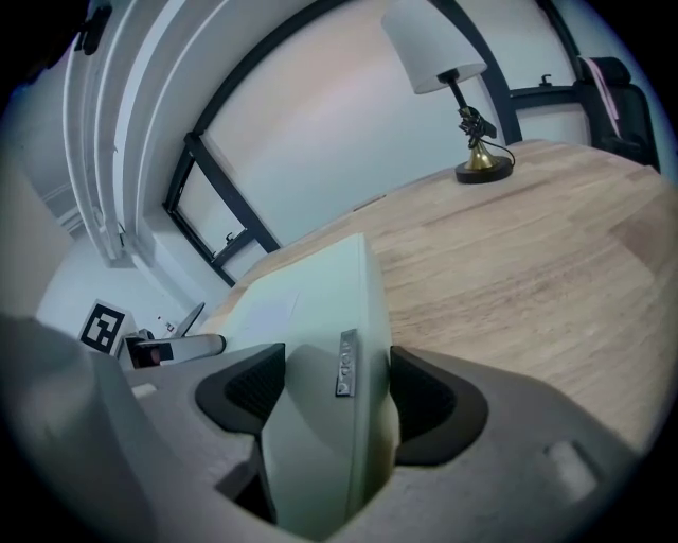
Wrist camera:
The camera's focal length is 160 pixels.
For the small metal tag at column 345, row 363 versus the folder at column 318, row 308, the deeper object is the folder.
For the surface at column 396, row 400 versus the surface at column 478, row 235, the deeper object is the surface at column 478, row 235.
For the surface at column 456, row 162 versus the surface at column 351, row 333, the deeper object is the surface at column 456, row 162.
For the surface at column 426, row 347 versus the surface at column 268, row 256, the deeper object is the surface at column 268, row 256.
The range from the camera to the surface at column 470, row 171 is 23.3 cm.
